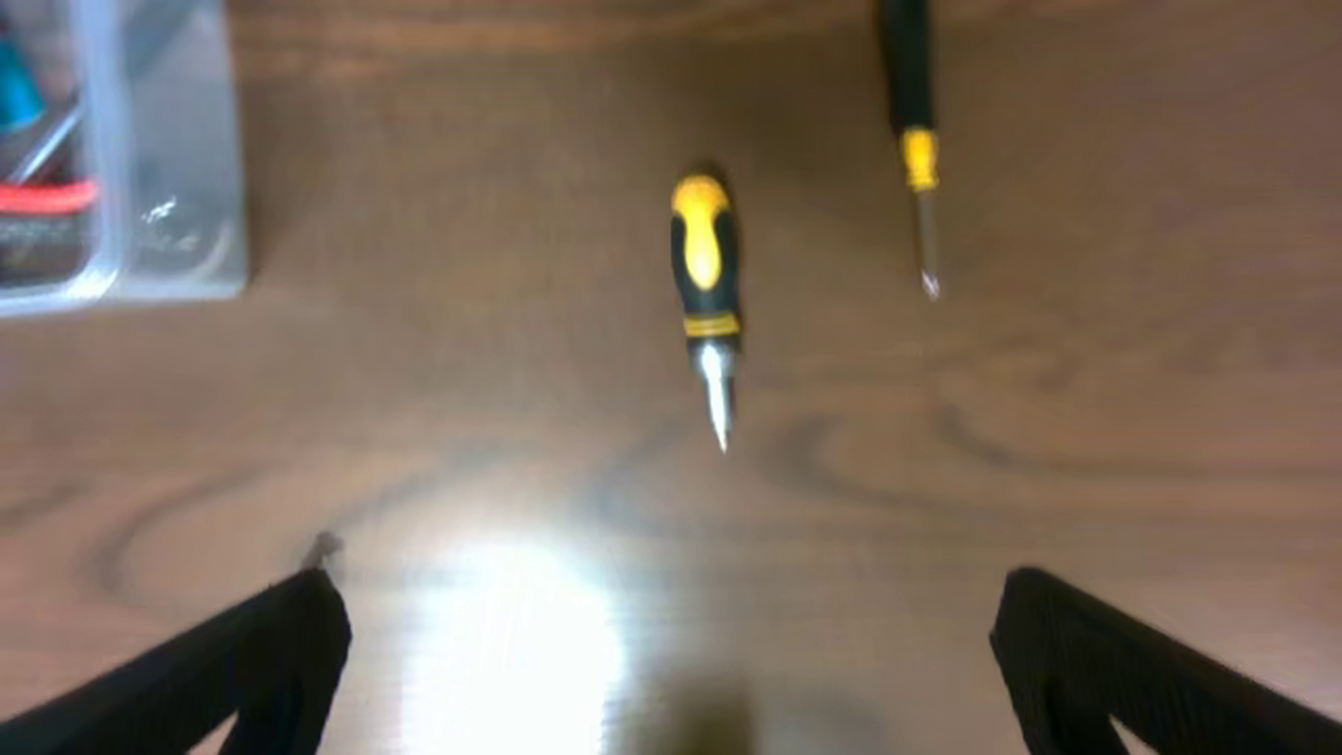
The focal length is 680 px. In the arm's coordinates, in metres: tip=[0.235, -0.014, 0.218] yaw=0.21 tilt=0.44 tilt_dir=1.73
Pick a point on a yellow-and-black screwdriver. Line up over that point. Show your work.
Yellow-and-black screwdriver: at (705, 254)
Going straight down, the gripper lands at: (655, 455)
Error right in the picture ≈ 0.021 m
Error up in the picture ≈ 0.089 m
Picture right, in the arm's axes = (cos(yaw), sin(yaw)) = (cos(0.21), sin(0.21)) = (0.978, 0.208)
Picture up, in the arm's axes = (-sin(yaw), cos(yaw)) = (-0.208, 0.978)
Move = error right · picture right + error up · picture up = 0.021 · (0.978, 0.208) + 0.089 · (-0.208, 0.978) = (0.002, 0.091) m
Target = tip + move = (0.235, -0.014) + (0.002, 0.091) = (0.237, 0.077) m
Distance to move = √(0.002² + 0.091²) = 0.091 m
Already lined up (within 0.02 m)? 0.091 ≥ 0.02, so no
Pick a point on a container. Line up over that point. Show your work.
Container: at (133, 133)
Going straight down, the gripper lands at: (655, 455)
Error right in the picture ≈ -0.183 m
Error up in the picture ≈ 0.120 m
Picture right, in the arm's axes = (cos(yaw), sin(yaw)) = (cos(0.21), sin(0.21)) = (0.978, 0.208)
Picture up, in the arm's axes = (-sin(yaw), cos(yaw)) = (-0.208, 0.978)
Move = error right · picture right + error up · picture up = -0.183 · (0.978, 0.208) + 0.120 · (-0.208, 0.978) = (-0.204, 0.079) m
Target = tip + move = (0.235, -0.014) + (-0.204, 0.079) = (0.031, 0.065) m
Distance to move = √((-0.204)² + 0.079²) = 0.219 m
Already lined up (within 0.02 m)? 0.219 ≥ 0.02, so no
